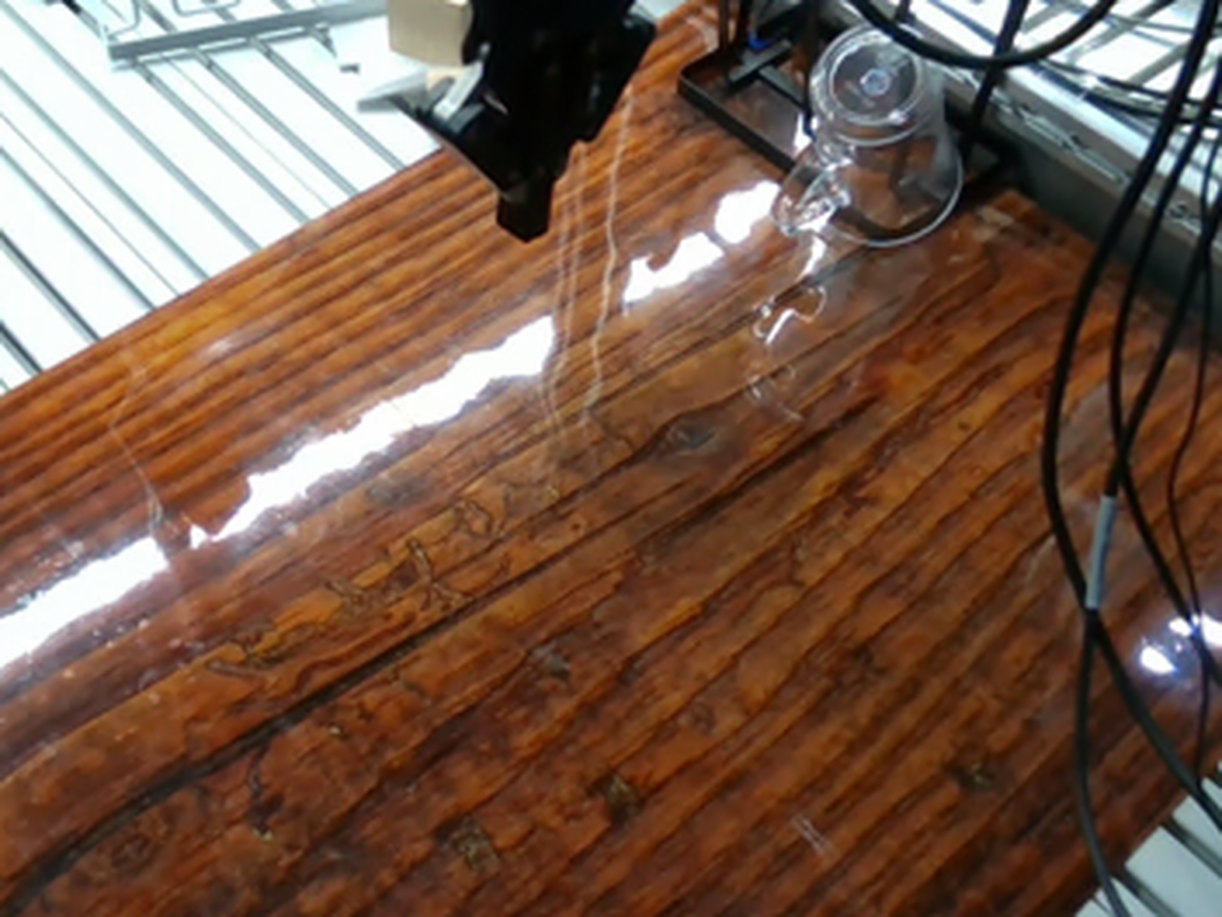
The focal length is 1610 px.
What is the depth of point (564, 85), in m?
0.683
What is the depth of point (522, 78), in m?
0.658
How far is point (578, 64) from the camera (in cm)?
67.2
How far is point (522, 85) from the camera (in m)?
0.661
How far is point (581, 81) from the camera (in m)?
0.680
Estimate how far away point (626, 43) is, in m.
0.697
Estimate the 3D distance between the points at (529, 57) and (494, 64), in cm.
1.9
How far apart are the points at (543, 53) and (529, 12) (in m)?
0.031
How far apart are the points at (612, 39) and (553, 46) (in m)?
0.048
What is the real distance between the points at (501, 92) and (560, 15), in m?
0.048
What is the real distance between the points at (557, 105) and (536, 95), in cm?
2.9
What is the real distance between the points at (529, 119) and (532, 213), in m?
0.058
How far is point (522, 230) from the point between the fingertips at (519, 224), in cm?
1.1
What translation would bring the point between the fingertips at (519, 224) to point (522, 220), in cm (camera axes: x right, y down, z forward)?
0.1, 0.1, -1.4
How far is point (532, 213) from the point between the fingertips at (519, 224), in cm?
1.9
